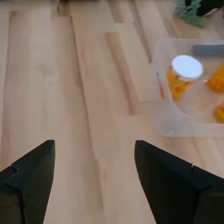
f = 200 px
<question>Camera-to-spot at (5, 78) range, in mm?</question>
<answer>341</answer>
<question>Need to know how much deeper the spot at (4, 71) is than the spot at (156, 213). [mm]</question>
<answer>259</answer>
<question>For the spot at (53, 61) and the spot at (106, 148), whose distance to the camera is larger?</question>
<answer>spot at (53, 61)</answer>
